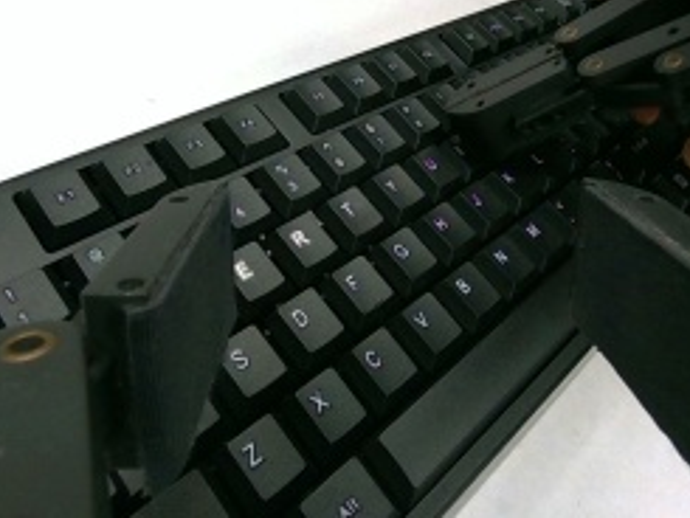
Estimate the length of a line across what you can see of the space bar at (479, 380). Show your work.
Actual size ≈ 1.7 cm
Opposite edges: (459, 360), (505, 406)
Apparent size = √((505 − 459)² + (406 − 360)²) = 65 px
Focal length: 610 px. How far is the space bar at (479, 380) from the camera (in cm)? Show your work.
Depth = focal length × actual size / apparent size = 610 × 1.7 / 65 = 16.0 cm
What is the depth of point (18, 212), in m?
0.150
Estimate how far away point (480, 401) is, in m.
0.159
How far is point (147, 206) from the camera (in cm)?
16.3
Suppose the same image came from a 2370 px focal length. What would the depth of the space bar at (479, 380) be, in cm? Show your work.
Depth = focal length × actual size / apparent size = 2370 × 1.7 / 65 = 62.0 cm
